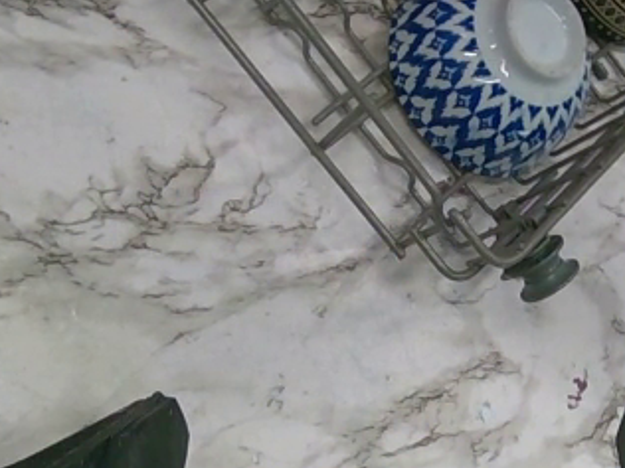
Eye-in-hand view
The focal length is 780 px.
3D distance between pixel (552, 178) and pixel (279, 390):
18.2 cm.
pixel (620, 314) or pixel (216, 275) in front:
Pixel (216, 275).
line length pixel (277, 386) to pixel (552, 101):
19.5 cm.
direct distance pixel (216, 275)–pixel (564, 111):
19.2 cm.
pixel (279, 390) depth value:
36.2 cm.
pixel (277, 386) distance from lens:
36.2 cm.
